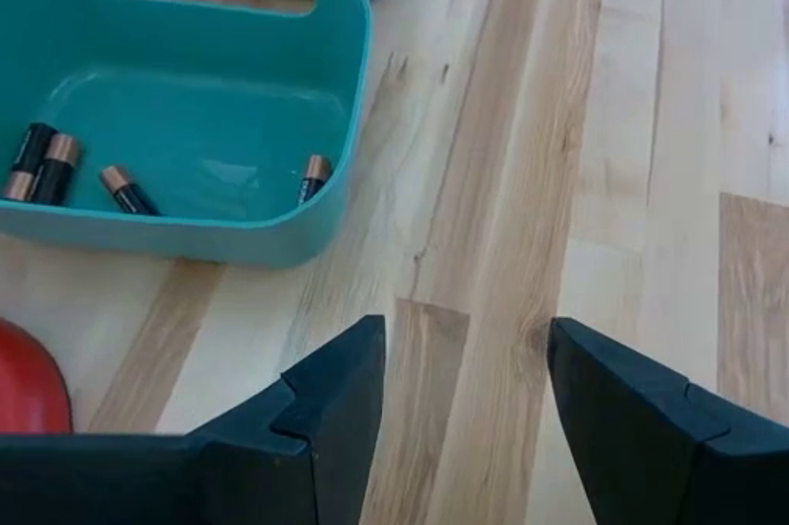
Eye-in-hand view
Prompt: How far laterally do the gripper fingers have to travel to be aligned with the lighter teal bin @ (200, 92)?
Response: Close to 14.7 cm to the left.

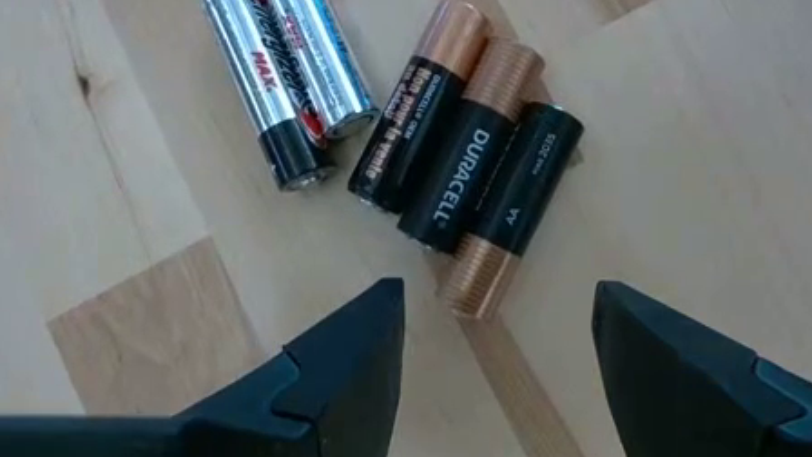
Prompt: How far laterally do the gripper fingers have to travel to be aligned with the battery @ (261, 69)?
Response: Close to 5.2 cm to the left.

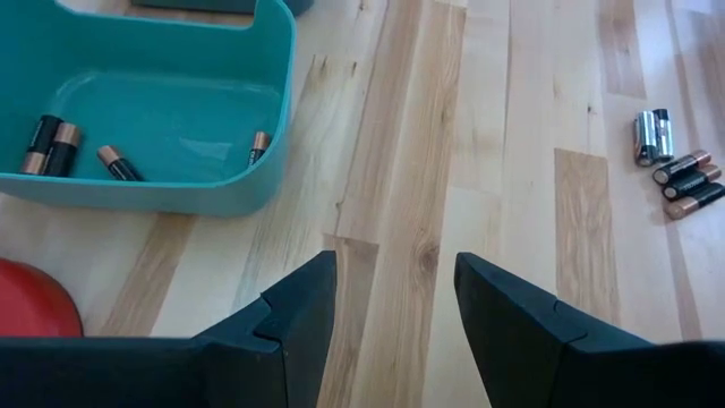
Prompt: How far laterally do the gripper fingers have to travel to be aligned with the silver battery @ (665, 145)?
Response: Close to 23.8 cm to the right.

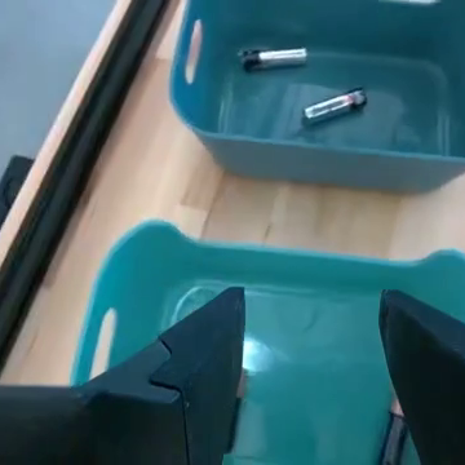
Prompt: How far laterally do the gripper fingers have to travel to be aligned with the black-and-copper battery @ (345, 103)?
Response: Close to 3.9 cm to the right.

